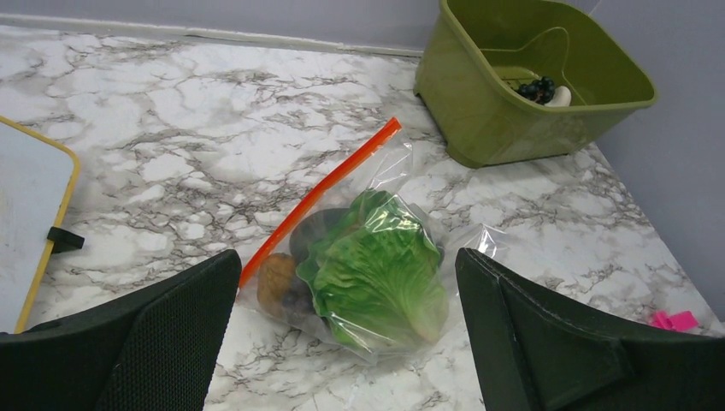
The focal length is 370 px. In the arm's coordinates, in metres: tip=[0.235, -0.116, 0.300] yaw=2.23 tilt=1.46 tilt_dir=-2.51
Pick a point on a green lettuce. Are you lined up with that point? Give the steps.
Green lettuce: pixel (368, 269)
Where the gripper would land if lowered vertically: (272, 374)
Offset right in the image ≈ 0.064 m
Offset up in the image ≈ 0.071 m
Image right, in the arm's axes = (cos(yaw), sin(yaw)) = (cos(2.23), sin(2.23)) = (-0.612, 0.790)
Image up, in the arm's axes = (-sin(yaw), cos(yaw)) = (-0.790, -0.612)
Move = offset right · image right + offset up · image up = 0.064 · (-0.612, 0.790) + 0.071 · (-0.790, -0.612) = (-0.095, 0.007) m
Goal = tip + move = (0.235, -0.116) + (-0.095, 0.007) = (0.140, -0.109) m
Distance to move = √((-0.095)² + 0.007²) = 0.095 m
Lined up (within 0.02 m)? 0.095 ≥ 0.02, so no
